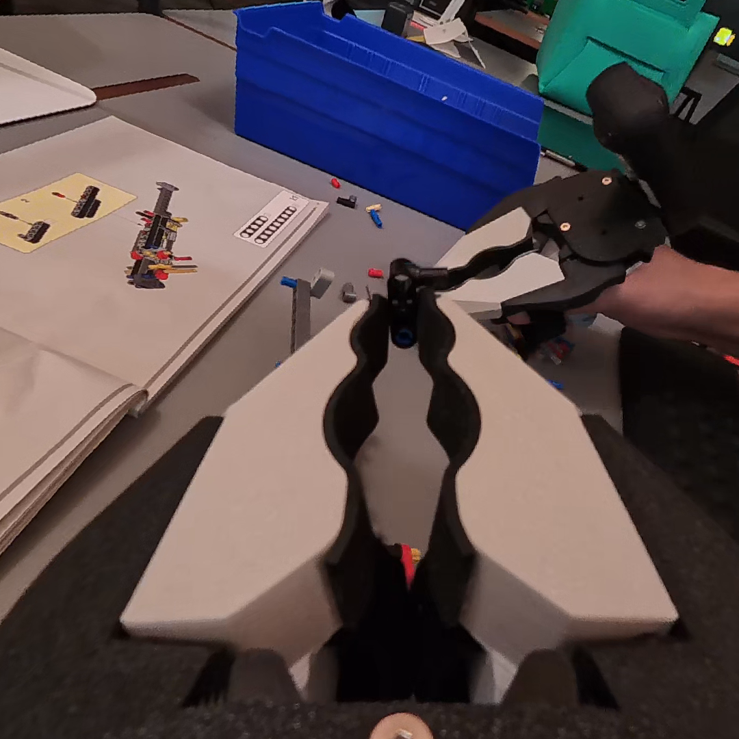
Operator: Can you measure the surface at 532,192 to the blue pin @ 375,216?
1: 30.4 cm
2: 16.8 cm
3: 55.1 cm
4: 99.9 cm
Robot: 2
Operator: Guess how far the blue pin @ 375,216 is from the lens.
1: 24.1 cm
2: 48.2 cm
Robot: 2
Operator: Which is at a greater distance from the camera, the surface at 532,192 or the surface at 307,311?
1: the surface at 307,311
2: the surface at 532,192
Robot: 2
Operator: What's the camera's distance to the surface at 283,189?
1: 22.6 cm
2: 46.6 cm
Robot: 2
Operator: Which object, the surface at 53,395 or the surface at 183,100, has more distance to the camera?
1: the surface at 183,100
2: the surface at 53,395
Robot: 1
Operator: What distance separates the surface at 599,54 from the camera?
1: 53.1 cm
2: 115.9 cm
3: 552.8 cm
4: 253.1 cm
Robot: 2
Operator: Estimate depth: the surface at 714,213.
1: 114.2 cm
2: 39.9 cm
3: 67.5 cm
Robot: 1
